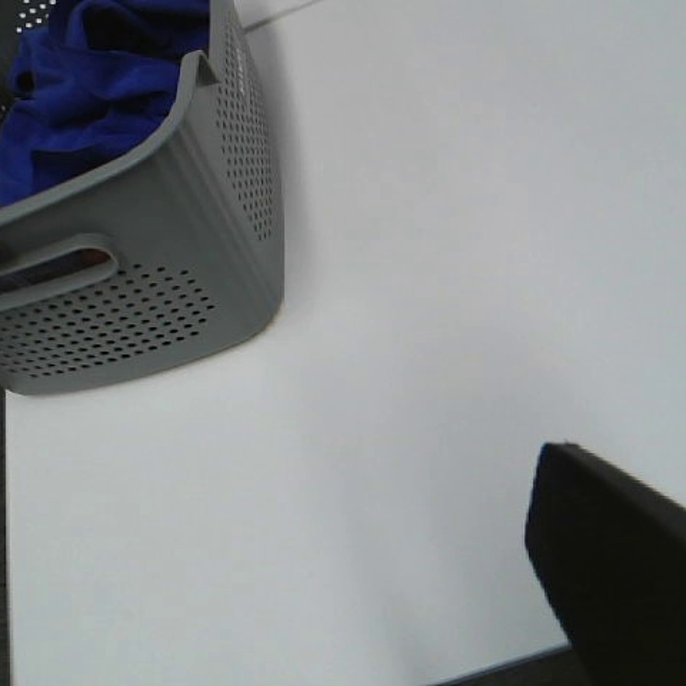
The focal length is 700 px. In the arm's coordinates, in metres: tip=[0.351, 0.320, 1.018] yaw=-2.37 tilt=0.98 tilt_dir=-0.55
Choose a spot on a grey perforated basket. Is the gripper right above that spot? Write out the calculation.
Grey perforated basket: at (155, 300)
Spot straight below the gripper: (438, 673)
Error right in the image ≈ -0.134 m
Error up in the image ≈ 0.198 m
Image right, in the arm's axes = (cos(yaw), sin(yaw)) = (cos(-2.37), sin(-2.37)) = (-0.717, -0.697)
Image up, in the arm's axes = (-sin(yaw), cos(yaw)) = (0.697, -0.717)
Move = error right × image right + error up × image up = -0.134 × (-0.717, -0.697) + 0.198 × (0.697, -0.717) = (0.234, -0.049) m
Target = tip + move = (0.351, 0.320) + (0.234, -0.049) = (0.585, 0.271) m
Length of the move = √(0.234² + (-0.049)²) = 0.239 m
Lined up (within 0.02 m)? 0.239 ≥ 0.02, so no
